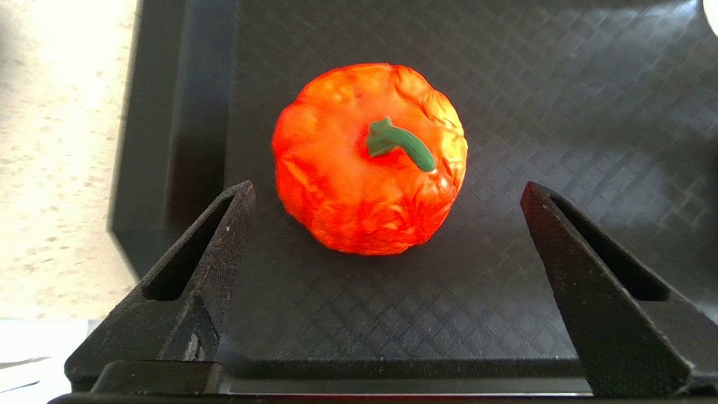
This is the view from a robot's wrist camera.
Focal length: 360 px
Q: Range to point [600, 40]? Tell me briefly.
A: Depth: 193 mm.
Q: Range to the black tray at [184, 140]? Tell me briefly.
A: Depth: 163 mm.
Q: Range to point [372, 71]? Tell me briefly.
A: Depth: 139 mm.
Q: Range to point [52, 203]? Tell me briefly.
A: Depth: 219 mm.
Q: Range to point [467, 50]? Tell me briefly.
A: Depth: 195 mm.
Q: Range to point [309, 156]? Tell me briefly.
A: Depth: 133 mm.
